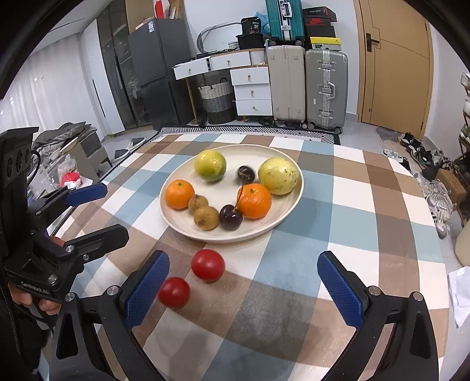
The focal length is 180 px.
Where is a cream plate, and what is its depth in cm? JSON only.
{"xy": [221, 193], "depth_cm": 25.6}
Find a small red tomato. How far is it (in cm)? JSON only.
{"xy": [208, 263], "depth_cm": 15.3}
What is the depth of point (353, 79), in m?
1.247
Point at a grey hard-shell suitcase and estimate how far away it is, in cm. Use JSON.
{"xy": [325, 66], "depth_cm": 96.1}
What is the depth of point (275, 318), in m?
0.132
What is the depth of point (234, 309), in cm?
14.3
